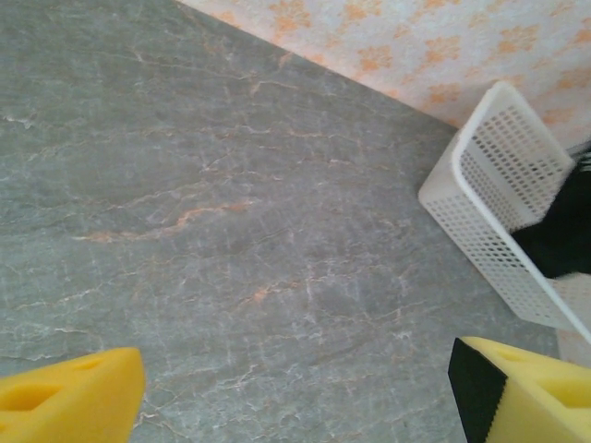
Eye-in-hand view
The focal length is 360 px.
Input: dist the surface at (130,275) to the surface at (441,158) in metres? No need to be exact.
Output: 0.46
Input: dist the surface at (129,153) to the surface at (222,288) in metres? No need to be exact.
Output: 0.17
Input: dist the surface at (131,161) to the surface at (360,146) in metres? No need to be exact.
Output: 0.31
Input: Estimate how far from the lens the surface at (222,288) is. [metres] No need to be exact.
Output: 0.37
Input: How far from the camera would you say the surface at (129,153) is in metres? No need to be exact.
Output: 0.37
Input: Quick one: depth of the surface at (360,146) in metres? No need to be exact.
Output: 0.52
